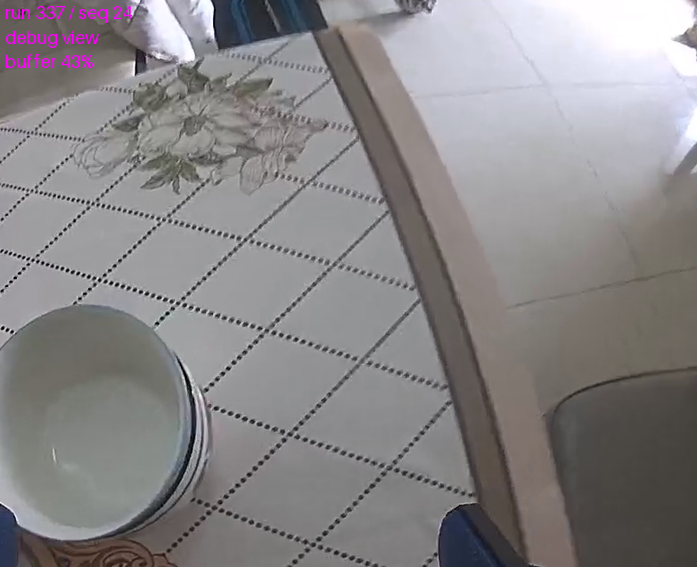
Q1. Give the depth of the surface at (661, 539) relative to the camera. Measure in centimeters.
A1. Approximately 55.0 cm.

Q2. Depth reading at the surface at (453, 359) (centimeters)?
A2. Roughly 34.4 cm from the viewpoint.

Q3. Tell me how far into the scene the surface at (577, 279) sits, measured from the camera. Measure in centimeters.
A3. Estimated at 119.1 cm.

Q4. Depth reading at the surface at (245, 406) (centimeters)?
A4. The depth is 32.8 cm.

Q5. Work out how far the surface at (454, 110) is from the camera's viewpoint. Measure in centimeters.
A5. Estimated at 137.5 cm.

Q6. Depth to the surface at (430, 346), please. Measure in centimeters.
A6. Somewhere near 34.7 cm.

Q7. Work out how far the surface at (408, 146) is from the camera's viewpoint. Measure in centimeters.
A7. Roughly 41.1 cm.

